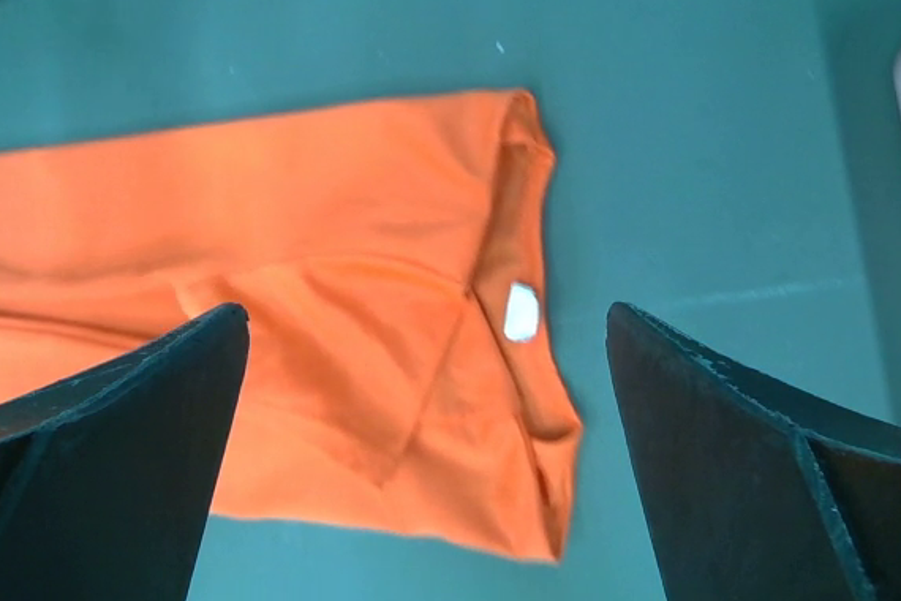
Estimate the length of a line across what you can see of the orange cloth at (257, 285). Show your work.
Physical size ≈ 23.3 cm
Edge pixels: (257, 119), (257, 517)
Size in pixels = 517 − 119 = 398 px
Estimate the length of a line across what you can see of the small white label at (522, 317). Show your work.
Physical size ≈ 3.0 cm
Edge pixels: (519, 342), (527, 284)
Size in pixels = √((527 − 519)² + (342 − 284)²) = 59 px
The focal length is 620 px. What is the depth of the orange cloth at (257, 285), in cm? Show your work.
Distance = focal length × physical size ÷ size in pixels = 620 × 23.3 ÷ 398 = 36.3 cm
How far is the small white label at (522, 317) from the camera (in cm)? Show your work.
Distance = focal length × physical size ÷ size in pixels = 620 × 3.0 ÷ 59 = 31.5 cm
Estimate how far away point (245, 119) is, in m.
0.370
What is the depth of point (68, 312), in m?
0.394
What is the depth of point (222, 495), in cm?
36.0
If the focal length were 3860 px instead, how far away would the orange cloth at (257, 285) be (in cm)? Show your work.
Distance = focal length × physical size ÷ size in pixels = 3860 × 23.3 ÷ 398 = 226.0 cm
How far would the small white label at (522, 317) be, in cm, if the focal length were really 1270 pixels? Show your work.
Distance = focal length × physical size ÷ size in pixels = 1270 × 3.0 ÷ 59 = 64.6 cm
